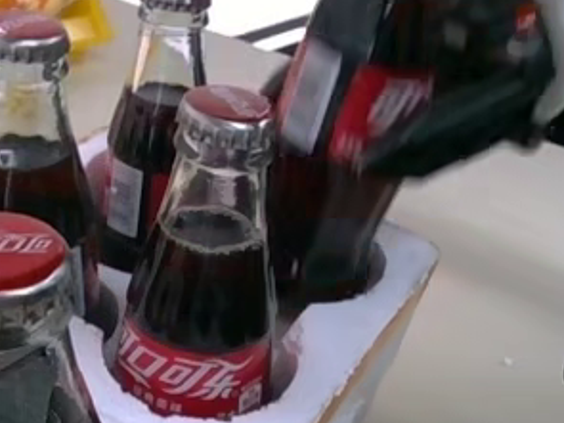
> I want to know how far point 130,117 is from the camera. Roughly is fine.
32cm
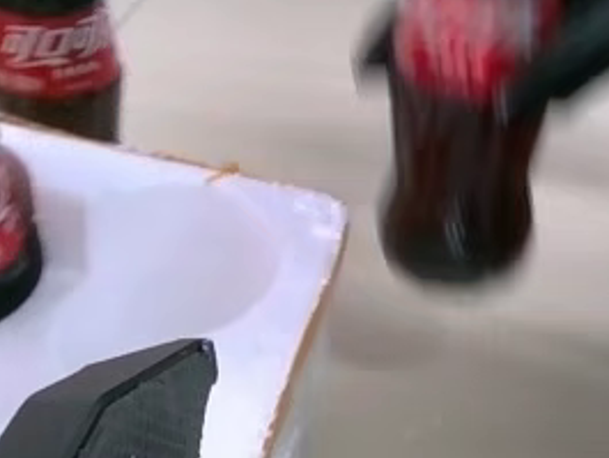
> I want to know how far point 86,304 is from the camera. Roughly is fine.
29cm
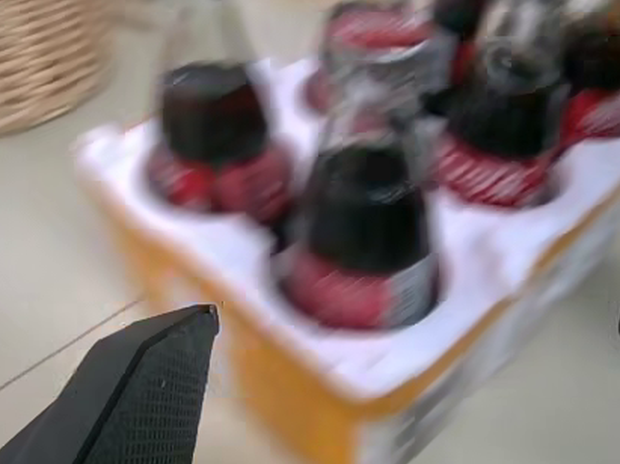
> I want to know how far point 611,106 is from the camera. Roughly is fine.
27cm
